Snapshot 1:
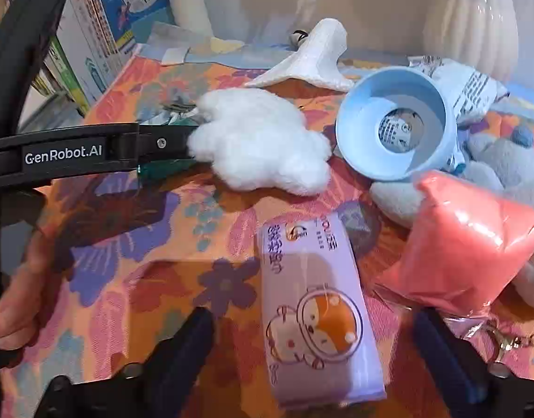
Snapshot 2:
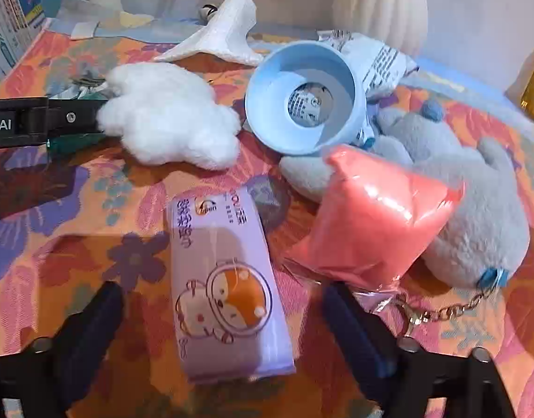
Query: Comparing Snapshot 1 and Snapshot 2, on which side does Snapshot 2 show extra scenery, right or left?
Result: right
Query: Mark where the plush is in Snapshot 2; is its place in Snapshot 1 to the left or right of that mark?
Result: right
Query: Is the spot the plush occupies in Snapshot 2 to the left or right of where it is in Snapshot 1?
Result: left
